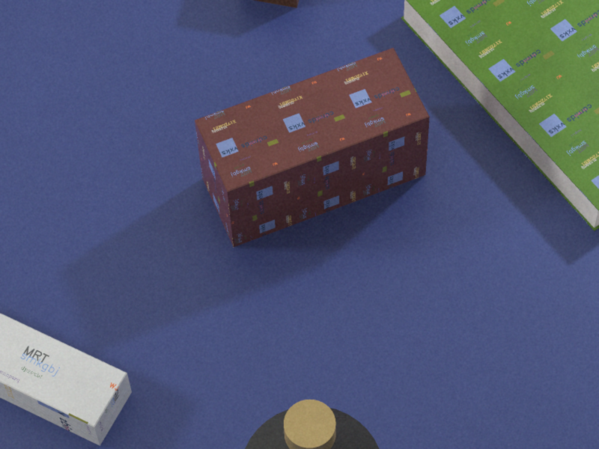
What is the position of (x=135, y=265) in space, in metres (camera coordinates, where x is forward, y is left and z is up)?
(1.550, 0.126, -0.032)

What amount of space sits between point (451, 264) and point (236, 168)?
18.8 centimetres

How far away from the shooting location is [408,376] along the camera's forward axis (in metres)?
1.502

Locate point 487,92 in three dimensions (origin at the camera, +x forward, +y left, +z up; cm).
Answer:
(158.7, -14.8, 10.5)

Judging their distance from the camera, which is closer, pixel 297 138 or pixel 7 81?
pixel 297 138

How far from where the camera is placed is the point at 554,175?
1.565 m

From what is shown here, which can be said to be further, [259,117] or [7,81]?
[7,81]

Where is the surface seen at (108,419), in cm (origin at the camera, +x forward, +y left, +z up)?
(147.2, 14.0, -14.3)

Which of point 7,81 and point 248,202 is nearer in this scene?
point 248,202

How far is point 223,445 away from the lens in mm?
1479

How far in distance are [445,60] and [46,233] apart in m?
0.351

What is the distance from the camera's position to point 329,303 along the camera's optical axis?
1.531 m

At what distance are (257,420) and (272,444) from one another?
0.300m

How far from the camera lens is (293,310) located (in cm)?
152.9

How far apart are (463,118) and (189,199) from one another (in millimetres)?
230

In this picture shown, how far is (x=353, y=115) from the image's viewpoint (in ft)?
4.931

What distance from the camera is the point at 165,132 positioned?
63.21 inches

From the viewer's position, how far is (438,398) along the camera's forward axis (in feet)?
4.898

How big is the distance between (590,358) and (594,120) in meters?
0.190

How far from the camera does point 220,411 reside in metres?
1.492

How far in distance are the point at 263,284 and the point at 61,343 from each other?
16.5 centimetres
